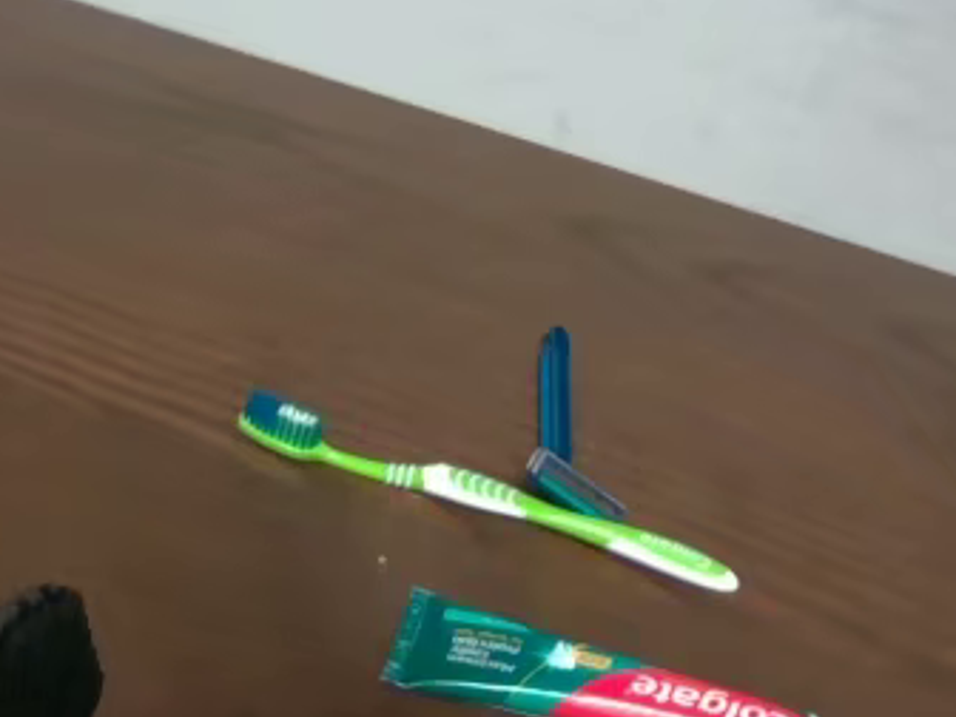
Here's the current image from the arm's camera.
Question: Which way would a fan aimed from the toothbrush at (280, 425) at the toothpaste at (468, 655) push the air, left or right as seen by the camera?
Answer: right

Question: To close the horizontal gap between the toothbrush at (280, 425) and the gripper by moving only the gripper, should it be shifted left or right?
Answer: left

